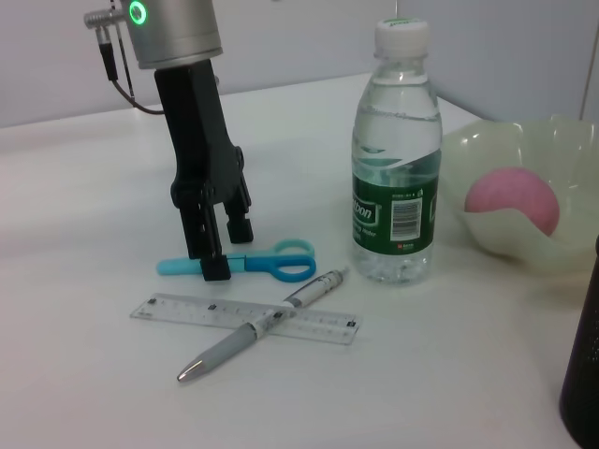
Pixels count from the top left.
### Estimate how far from the lens pixel 239,343 is.
[A] 70 cm
[B] 36 cm
B

### which one closer to camera, the scissors located at 282,267 or pixel 120,160?
[A] pixel 120,160
[B] the scissors located at 282,267
B

### Has pixel 517,28 got more than 100 cm of space between it and the camera?
[A] Yes
[B] No
B

### closer to camera: pixel 328,316 or pixel 179,390?
[A] pixel 328,316
[B] pixel 179,390
B

